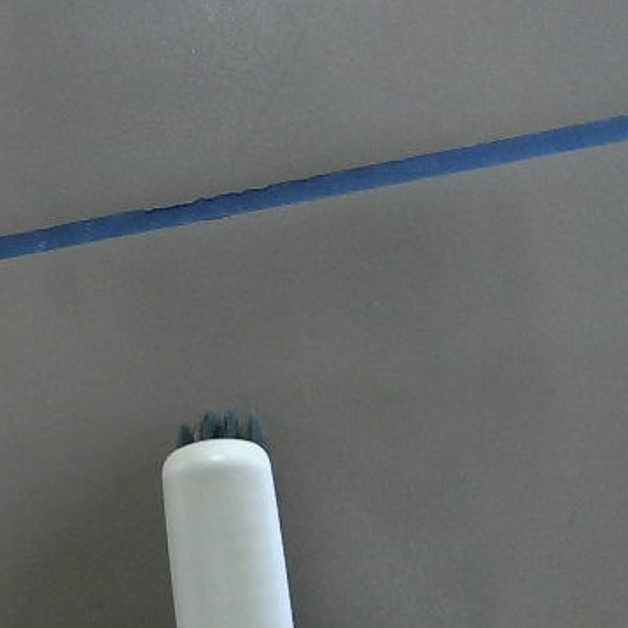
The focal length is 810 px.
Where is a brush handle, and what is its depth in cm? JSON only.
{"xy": [219, 495], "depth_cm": 28.1}
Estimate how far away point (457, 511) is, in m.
0.329
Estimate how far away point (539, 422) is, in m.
0.330
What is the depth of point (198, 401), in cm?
34.3
